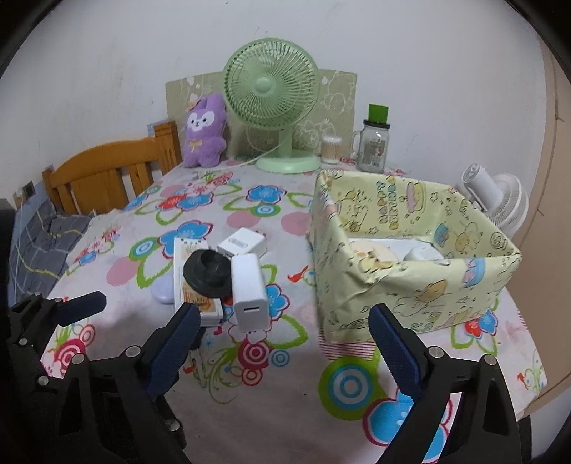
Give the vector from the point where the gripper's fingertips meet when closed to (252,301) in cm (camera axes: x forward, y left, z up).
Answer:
(3.4, 2.5, -0.7)

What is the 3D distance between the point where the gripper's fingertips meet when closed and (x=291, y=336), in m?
0.070

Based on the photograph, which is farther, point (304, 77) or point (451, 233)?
point (304, 77)

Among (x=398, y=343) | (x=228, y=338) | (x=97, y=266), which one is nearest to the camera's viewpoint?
(x=398, y=343)

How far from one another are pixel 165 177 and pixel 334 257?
569mm

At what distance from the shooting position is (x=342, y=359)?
0.162 metres

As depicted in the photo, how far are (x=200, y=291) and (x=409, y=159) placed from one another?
28.98 inches

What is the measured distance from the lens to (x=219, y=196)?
40.9 cm

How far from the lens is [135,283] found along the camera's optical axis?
227 millimetres

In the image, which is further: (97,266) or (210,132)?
(210,132)

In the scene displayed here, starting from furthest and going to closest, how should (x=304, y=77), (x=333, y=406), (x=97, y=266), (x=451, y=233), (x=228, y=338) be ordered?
(x=304, y=77) → (x=97, y=266) → (x=451, y=233) → (x=228, y=338) → (x=333, y=406)

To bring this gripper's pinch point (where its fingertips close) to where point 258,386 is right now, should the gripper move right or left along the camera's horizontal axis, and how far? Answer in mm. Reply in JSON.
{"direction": "left", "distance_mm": 21}

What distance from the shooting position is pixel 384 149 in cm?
48.0

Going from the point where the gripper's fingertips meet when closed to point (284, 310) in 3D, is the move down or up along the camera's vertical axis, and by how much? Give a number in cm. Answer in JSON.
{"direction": "down", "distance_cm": 2.7}

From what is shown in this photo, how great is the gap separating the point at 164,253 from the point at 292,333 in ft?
0.669

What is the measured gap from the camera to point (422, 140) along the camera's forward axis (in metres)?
0.566

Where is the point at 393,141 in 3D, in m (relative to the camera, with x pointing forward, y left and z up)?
(0.588, -0.352, 0.331)

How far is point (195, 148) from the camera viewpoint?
20.98 inches

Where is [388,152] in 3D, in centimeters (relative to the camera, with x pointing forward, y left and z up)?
(61.2, -33.9, 29.8)

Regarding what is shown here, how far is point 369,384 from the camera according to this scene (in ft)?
0.466

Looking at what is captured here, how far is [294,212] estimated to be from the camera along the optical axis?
1.163ft

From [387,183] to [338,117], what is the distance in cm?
45.7

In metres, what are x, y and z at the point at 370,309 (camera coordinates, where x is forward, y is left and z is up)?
(0.107, -0.046, -0.035)

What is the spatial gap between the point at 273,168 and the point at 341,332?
444 millimetres

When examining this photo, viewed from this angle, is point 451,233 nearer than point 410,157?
Yes

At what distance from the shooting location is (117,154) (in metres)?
0.594

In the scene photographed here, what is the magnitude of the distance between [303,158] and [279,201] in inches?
8.64
